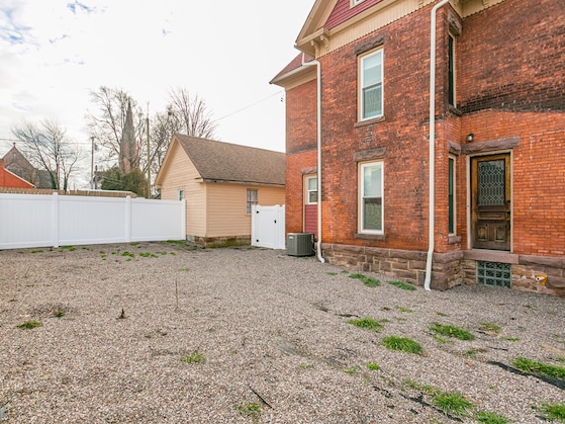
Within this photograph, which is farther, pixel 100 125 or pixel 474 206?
pixel 100 125

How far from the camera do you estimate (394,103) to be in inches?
303

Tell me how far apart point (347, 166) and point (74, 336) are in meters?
7.31

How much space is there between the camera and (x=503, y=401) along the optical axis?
276 cm

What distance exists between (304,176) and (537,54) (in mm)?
7194

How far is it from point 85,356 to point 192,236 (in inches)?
459

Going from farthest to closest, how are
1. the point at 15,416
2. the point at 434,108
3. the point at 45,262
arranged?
the point at 45,262 > the point at 434,108 > the point at 15,416

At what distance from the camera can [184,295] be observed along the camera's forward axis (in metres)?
5.88

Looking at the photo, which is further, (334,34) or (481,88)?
(334,34)

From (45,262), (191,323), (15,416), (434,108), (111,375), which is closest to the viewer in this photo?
(15,416)

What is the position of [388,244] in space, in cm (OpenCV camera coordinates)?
(267, 82, 779)

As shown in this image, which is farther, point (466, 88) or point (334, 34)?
point (334, 34)

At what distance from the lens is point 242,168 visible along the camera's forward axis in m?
16.1

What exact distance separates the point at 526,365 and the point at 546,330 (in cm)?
170

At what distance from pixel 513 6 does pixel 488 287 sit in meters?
6.18

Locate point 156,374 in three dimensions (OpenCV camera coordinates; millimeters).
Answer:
(-1234, 1585, 2936)

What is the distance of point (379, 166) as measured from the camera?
8.17m

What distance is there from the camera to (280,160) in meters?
19.3

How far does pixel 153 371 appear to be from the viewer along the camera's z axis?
2989mm

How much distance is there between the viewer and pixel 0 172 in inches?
1007

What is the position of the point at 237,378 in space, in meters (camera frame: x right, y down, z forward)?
(-0.44, 1.61, 2.94)

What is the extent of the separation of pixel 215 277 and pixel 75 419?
17.4 ft

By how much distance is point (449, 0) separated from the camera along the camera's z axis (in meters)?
6.73
